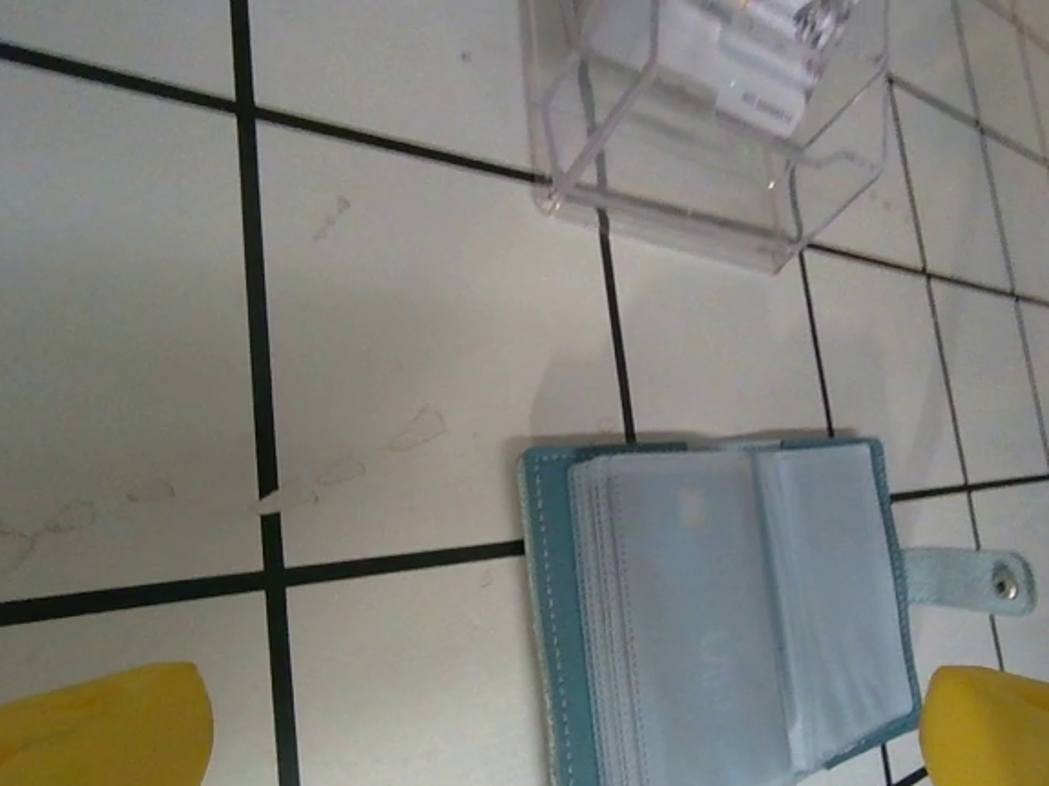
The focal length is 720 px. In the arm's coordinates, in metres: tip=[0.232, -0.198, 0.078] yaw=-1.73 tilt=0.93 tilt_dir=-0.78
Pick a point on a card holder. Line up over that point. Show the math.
Card holder: pixel (723, 637)
Going straight down, the gripper lands at: (353, 671)
Offset right in the picture ≈ 0.099 m
Offset up in the picture ≈ 0.005 m
Picture right, in the arm's axes = (cos(yaw), sin(yaw)) = (cos(-1.73), sin(-1.73)) = (-0.159, -0.987)
Picture up, in the arm's axes = (-sin(yaw), cos(yaw)) = (0.987, -0.159)
Move = offset right · picture right + offset up · picture up = 0.099 · (-0.159, -0.987) + 0.005 · (0.987, -0.159) = (-0.011, -0.099) m
New position = tip + move = (0.232, -0.198) + (-0.011, -0.099) = (0.221, -0.297) m
Length of the move = √((-0.011)² + (-0.099)²) = 0.100 m
Already lined up (within 0.02 m)? 0.100 ≥ 0.02, so no
